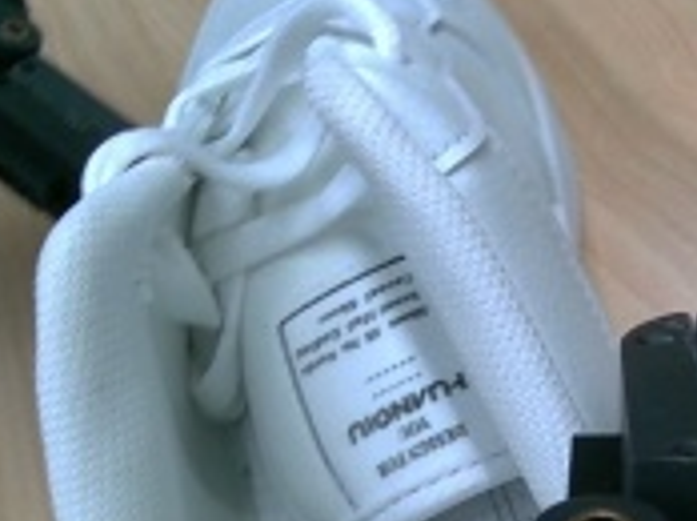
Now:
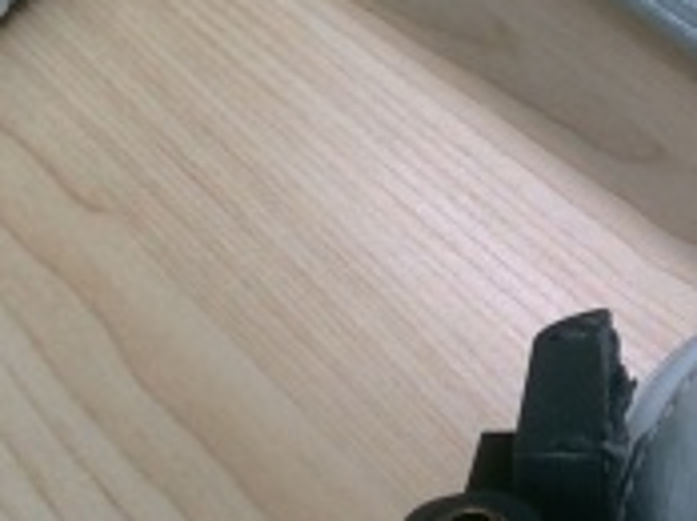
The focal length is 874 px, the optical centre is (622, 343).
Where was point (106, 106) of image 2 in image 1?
out of view
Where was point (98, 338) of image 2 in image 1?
out of view
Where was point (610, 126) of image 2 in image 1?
out of view
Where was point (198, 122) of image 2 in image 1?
out of view
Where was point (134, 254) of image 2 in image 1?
out of view
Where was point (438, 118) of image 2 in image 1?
out of view
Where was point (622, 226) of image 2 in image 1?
out of view
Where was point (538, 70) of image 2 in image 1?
out of view
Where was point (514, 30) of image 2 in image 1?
out of view
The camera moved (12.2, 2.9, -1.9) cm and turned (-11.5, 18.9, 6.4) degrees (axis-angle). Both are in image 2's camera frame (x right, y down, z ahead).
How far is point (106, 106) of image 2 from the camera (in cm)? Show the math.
Same point in image 1: out of view, so can't triangulate
Estimated depth ~ 20.6 cm
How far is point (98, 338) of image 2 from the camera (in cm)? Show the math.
Same point in image 1: out of view, so can't triangulate
Estimated depth ~ 18.7 cm
